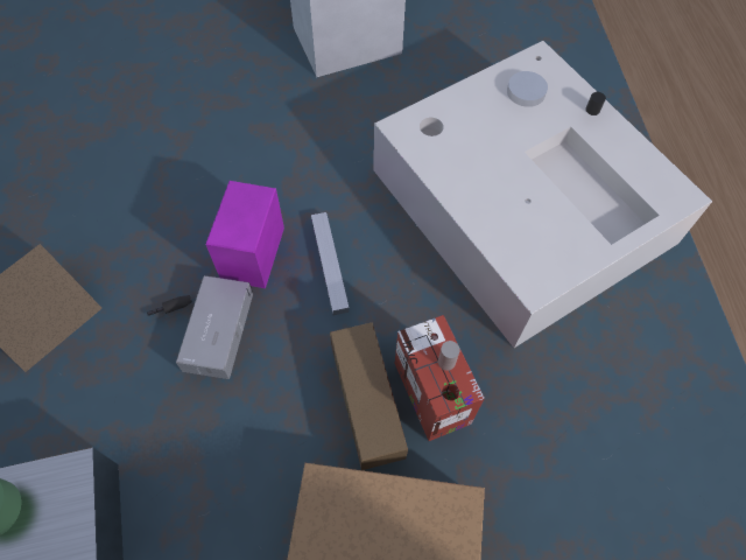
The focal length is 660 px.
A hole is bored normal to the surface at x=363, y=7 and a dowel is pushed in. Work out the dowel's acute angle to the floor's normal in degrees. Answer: 90 deg.
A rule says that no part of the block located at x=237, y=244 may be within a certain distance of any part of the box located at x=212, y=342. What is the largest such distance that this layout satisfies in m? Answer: 0.007 metres.
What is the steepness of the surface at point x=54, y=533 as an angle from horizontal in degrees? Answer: 0 deg.
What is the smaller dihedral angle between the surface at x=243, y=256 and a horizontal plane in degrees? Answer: 89 deg.
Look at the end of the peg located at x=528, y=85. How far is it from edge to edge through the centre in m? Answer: 0.034 metres.
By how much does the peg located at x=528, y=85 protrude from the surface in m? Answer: 0.008 metres.
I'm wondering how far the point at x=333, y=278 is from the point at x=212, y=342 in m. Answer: 0.113 metres.
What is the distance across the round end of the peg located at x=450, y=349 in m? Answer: 0.012 metres.
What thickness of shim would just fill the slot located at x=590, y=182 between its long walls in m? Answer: 0.051 metres.
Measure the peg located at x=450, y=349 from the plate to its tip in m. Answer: 0.024 metres.
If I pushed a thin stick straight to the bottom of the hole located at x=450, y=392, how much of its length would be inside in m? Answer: 0.017 metres.
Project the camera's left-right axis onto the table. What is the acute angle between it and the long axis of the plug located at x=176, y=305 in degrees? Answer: 23 deg.
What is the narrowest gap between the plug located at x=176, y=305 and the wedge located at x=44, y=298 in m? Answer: 0.041 metres.
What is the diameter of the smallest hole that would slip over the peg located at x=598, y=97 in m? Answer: 0.013 metres.
